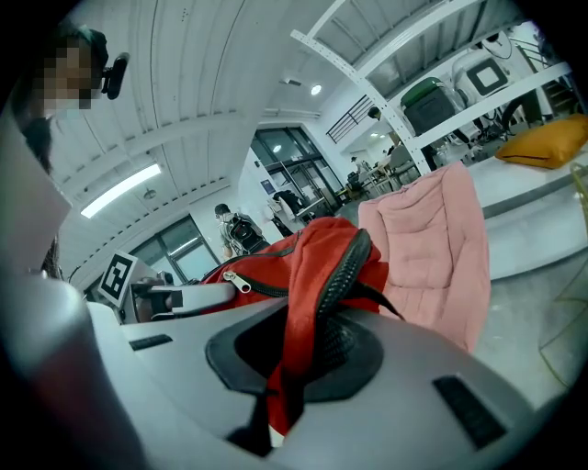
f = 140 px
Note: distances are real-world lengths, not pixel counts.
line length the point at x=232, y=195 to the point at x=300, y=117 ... 4.68m.
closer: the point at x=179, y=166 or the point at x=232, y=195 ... The point at x=179, y=166.
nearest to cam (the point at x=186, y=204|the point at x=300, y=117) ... The point at x=186, y=204.
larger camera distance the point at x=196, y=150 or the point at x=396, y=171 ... The point at x=396, y=171.
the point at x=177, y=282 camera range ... 2.51m.
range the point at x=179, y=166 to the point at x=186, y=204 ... 1.04m.
